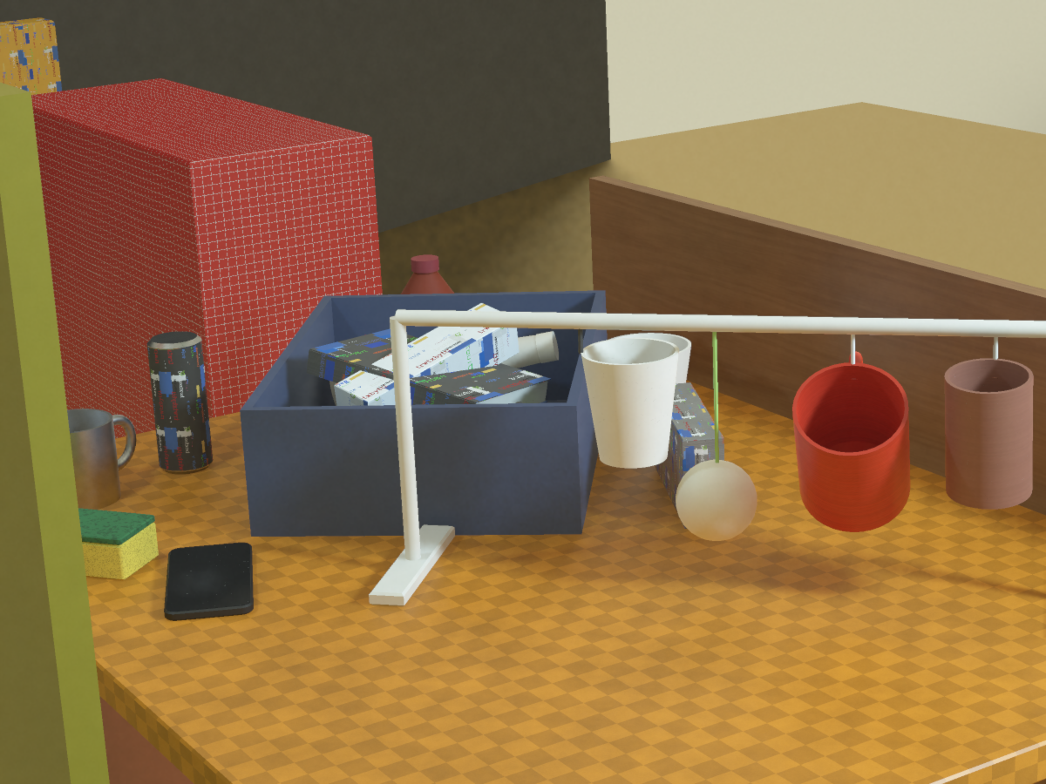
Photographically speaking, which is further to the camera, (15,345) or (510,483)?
(510,483)

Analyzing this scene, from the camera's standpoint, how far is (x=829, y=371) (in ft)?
5.576

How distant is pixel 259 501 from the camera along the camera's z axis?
1930 millimetres

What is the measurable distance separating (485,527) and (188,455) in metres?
0.357

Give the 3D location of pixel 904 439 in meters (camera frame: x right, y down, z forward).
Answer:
(0.296, 0.037, 1.668)

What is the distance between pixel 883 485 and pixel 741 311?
2.041 feet

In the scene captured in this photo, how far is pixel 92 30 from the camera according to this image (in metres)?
5.387

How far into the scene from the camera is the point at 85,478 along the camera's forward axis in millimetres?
2016

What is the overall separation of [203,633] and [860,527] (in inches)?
21.13

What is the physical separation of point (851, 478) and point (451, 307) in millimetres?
698

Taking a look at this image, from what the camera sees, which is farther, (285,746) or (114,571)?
(114,571)

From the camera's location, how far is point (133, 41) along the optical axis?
18.049ft

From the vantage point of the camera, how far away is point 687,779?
4.778 ft

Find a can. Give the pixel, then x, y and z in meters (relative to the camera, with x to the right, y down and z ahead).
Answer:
[179,402], at (-0.334, 0.010, 2.090)

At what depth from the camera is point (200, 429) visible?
82.98 inches

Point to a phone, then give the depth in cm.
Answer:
[209, 582], 181.7 cm

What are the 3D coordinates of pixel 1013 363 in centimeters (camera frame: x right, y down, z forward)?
(37.9, -2.2, 166.0)

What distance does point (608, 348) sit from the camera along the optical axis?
70.01 inches

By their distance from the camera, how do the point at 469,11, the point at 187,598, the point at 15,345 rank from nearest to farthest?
the point at 15,345 → the point at 187,598 → the point at 469,11
